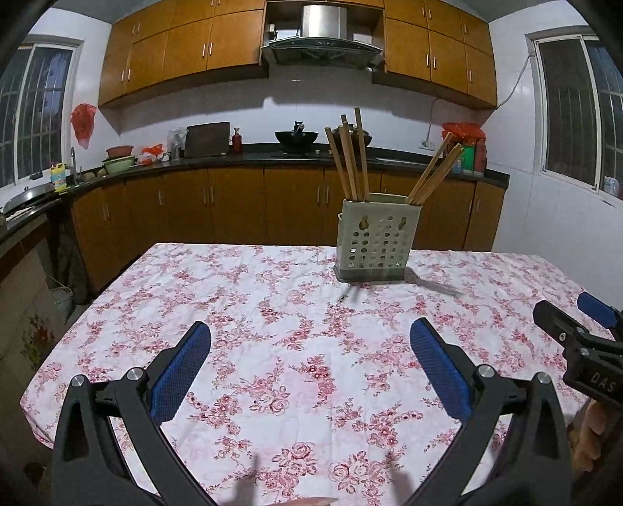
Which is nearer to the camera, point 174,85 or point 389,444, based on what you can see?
point 389,444

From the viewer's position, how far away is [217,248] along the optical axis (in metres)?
0.522

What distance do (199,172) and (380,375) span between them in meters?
1.608

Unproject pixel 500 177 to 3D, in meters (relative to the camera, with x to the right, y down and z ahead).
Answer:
(1.670, -0.665, 1.546)

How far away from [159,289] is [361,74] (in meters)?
2.200

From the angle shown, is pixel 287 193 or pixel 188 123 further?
pixel 188 123

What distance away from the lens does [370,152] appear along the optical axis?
6.391ft

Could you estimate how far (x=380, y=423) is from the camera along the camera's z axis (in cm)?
18.3

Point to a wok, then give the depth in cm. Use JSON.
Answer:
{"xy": [296, 137], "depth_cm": 152.6}

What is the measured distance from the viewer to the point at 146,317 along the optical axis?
0.292 meters

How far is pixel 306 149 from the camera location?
5.348 feet

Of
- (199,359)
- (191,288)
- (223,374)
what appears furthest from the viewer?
(191,288)

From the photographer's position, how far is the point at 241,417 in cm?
18.4

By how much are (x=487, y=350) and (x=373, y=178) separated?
4.611 feet

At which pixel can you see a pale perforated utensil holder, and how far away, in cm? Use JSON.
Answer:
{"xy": [379, 240], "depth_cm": 39.2}

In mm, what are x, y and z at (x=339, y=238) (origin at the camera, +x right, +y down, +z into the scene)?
(50, -26, 415)

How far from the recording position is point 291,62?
1542mm

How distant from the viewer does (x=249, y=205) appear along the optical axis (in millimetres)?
1554

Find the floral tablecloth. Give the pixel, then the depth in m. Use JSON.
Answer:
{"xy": [280, 311], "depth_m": 0.339}

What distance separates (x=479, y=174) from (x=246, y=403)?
7.811 ft
